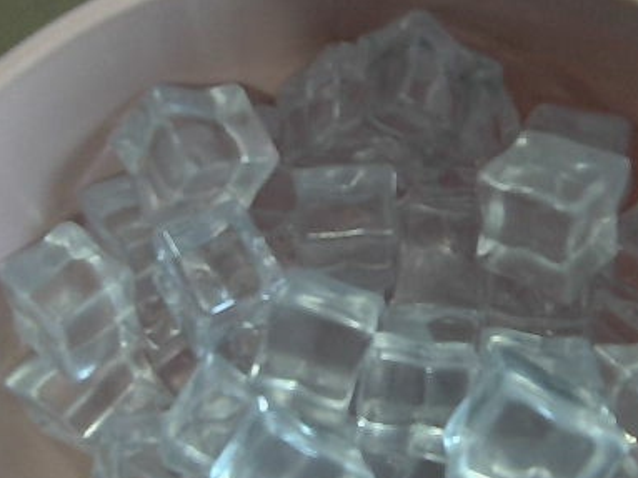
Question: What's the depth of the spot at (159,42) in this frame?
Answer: 13.4 cm.

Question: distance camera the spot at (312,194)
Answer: 16.3 cm.

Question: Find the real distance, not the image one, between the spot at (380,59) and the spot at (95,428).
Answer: 10.2 cm.

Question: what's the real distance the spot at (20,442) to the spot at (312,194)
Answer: 9.2 cm.

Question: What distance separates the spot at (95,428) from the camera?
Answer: 17.6 cm.

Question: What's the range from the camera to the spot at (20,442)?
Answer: 18.6 cm.

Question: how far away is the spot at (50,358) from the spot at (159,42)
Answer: 7.8 cm.

